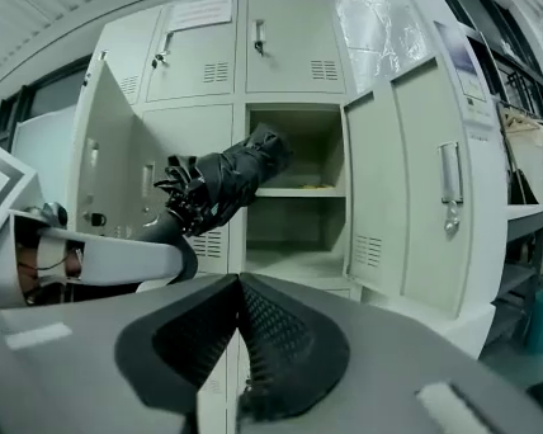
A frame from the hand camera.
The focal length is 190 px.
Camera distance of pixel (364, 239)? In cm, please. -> approximately 42.0 cm
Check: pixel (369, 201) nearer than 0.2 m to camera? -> no
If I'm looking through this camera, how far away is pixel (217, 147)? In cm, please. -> approximately 41.9 cm
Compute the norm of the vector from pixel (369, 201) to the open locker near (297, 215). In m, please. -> approximately 0.448 m
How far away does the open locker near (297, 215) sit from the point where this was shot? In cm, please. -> approximately 83.8 cm
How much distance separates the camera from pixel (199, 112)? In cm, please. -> approximately 41.0 cm
